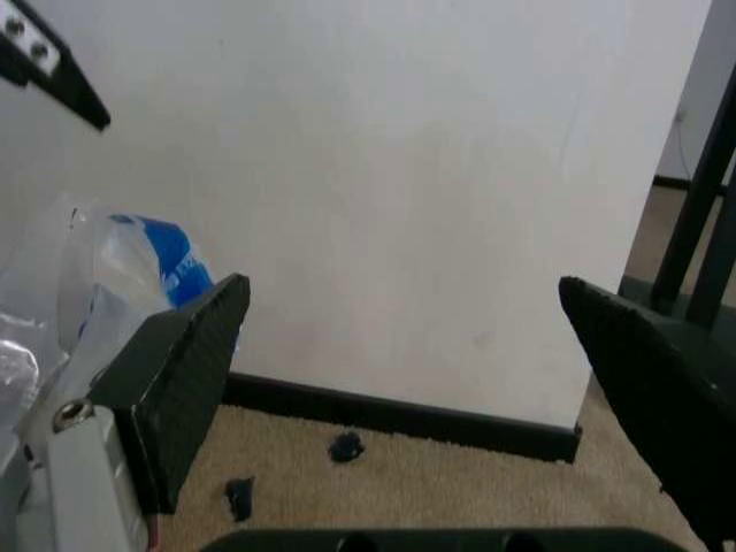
How far into the scene is the point at (345, 78), counting from the camera, in cm? 48
Is the point at (213, 159) nearer the camera than the point at (171, 355), or is it the reverse? point at (171, 355)
depth from camera for the point at (273, 179)
Answer in cm. 53
Please determine how far apart the point at (432, 192) and the point at (213, 159) are. Answer in cm. 31
Depth estimate for the point at (427, 240), please. Answer in cm. 54
